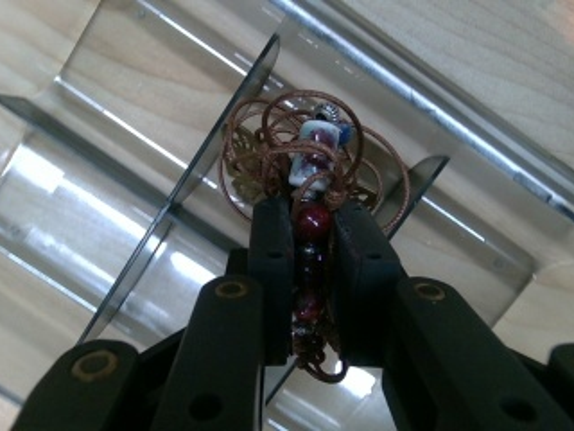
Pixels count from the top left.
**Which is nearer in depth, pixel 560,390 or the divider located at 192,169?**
pixel 560,390

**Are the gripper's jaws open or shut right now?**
The jaws are closed around something.

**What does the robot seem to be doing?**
It seems to be picking up a beaded cord item from a clear divided tray or placing it there.

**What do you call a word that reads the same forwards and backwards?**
A word that reads the same both ways is called a palindrome.

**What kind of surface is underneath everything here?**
It looks like a pale surface with a wood grain.

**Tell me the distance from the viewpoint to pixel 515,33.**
13.0 centimetres

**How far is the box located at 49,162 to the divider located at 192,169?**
5.3 centimetres

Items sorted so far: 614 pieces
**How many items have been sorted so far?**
614 pieces

